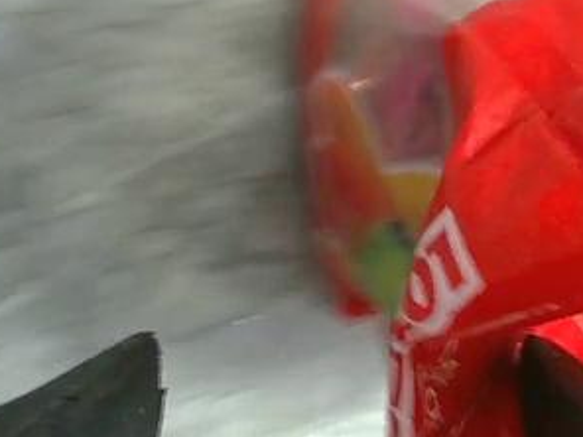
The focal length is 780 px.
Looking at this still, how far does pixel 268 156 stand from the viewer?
21.2cm

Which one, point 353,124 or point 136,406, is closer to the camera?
point 136,406

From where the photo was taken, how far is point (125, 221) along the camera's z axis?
7.52 inches

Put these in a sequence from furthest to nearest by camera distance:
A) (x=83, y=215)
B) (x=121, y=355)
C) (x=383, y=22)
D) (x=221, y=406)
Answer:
(x=221, y=406)
(x=83, y=215)
(x=383, y=22)
(x=121, y=355)

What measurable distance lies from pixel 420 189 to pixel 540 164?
38 mm

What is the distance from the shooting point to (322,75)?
0.629 ft

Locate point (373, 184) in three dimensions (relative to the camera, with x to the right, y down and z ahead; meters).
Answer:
(0.019, -0.008, 0.175)

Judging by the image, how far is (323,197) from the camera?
0.211m

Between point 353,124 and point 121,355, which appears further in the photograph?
point 353,124

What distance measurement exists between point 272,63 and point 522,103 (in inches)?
3.68

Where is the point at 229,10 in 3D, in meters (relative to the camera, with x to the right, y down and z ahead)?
(-0.014, -0.050, 0.190)

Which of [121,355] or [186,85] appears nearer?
[121,355]

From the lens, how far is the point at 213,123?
0.648 ft

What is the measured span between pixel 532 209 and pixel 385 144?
0.172 feet

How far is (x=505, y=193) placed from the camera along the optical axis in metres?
0.120

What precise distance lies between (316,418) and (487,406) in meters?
0.133

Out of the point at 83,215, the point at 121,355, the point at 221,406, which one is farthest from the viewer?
the point at 221,406

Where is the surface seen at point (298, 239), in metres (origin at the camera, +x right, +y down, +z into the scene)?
(0.002, 0.006, 0.228)

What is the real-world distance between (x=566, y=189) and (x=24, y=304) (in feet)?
0.408

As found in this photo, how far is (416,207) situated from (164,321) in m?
0.083

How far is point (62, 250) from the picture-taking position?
184mm

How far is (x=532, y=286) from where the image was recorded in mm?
119

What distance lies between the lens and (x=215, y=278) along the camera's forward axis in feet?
0.702
